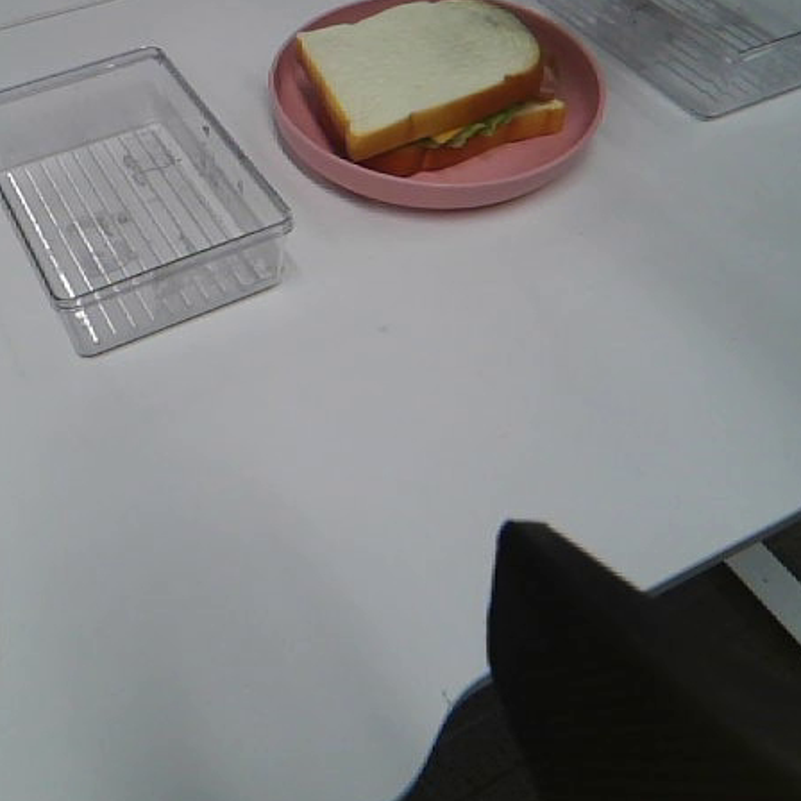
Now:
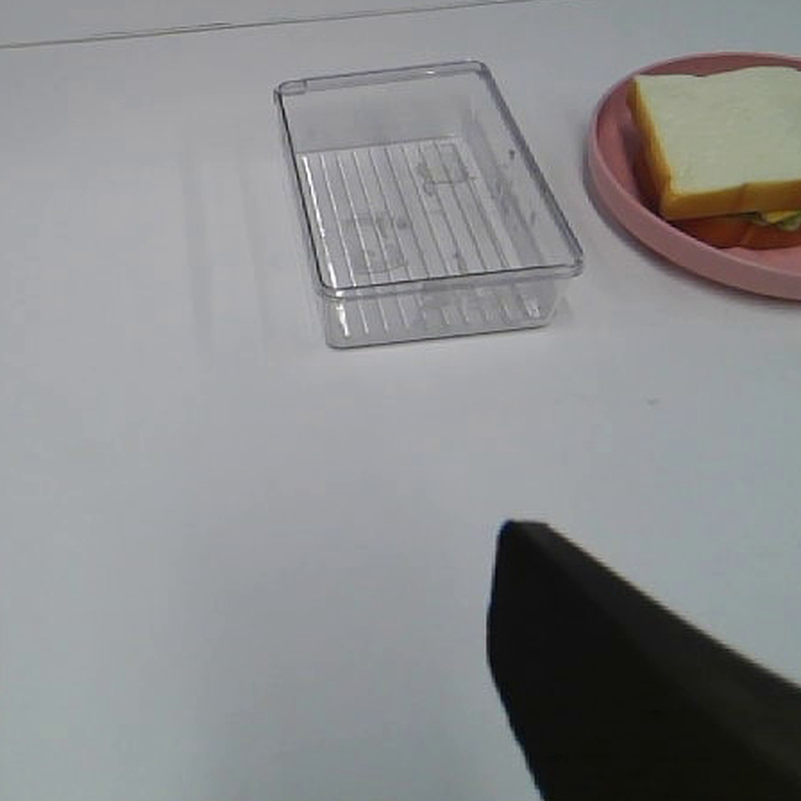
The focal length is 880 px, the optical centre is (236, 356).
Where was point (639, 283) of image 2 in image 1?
[348, 224]
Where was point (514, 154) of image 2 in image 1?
[208, 130]
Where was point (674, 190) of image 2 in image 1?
[355, 132]
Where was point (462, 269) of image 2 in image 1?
[189, 249]
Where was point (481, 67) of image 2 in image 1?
[157, 51]
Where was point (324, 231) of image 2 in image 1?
[48, 243]
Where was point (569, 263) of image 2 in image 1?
[282, 221]
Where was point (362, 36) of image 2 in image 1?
[37, 41]
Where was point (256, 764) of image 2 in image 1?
[108, 793]
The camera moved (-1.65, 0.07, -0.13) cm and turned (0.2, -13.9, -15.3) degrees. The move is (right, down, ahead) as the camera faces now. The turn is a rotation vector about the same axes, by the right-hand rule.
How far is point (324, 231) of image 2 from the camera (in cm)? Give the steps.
In image 1: (48, 243)
Lens distortion: small
Without the rotation = (48, 243) rotated by (-0.2, 13.9, 15.3) degrees = (297, 231)
Shift in x = 297 − 324 = -27 px
Pixels from centre = 297 − 236 = 61 px
Depth = (focal length × move right − pixels from centre × move ahead) / shift = (880 × (-1.65) − 61 × (-0.13)) / (-27) = (-1452 − (-7.93)) / (-27) = -1444.07 / (-27) = 53.5 cm
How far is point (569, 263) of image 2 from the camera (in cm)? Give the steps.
In image 1: (282, 221)
Lens distortion: small
Without the rotation = (282, 221) rotated by (-0.2, 13.9, 15.3) degrees = (537, 265)
Shift in x = 537 − 569 = -32 px
Pixels from centre = 537 − 236 = 301 px
Depth = (focal length × move right − pixels from centre × move ahead) / shift = (880 × (-1.65) − 301 × (-0.13)) / (-32) = (-1452 − (-39.13)) / (-32) = -1412.87 / (-32) = 44.2 cm
